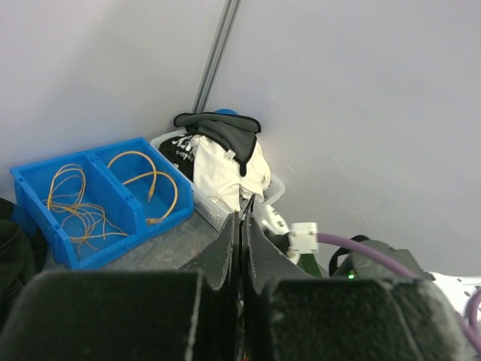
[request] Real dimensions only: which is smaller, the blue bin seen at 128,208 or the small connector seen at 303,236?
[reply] the small connector
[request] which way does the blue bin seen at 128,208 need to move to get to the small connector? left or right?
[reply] right
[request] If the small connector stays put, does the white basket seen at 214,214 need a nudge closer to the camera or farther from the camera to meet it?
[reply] closer
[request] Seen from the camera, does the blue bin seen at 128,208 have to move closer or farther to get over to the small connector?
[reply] closer
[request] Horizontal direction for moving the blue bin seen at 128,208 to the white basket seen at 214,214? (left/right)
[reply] right
